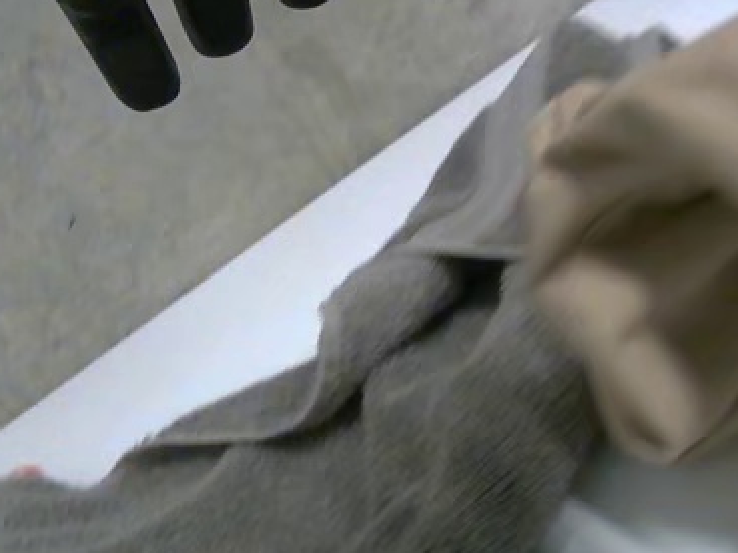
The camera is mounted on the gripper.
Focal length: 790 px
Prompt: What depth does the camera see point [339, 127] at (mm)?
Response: Its depth is about 729 millimeters.

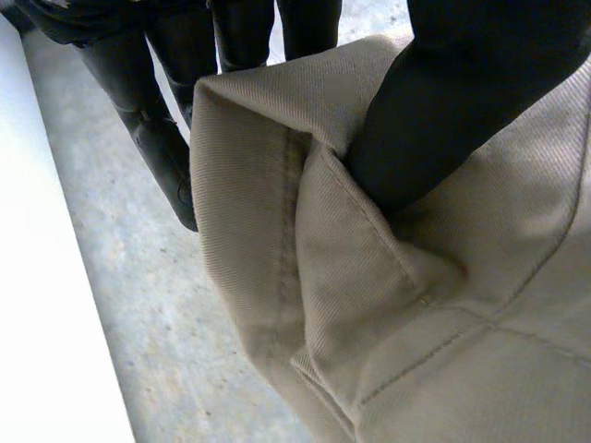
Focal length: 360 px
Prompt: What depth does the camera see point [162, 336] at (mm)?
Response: Its depth is about 603 millimeters.

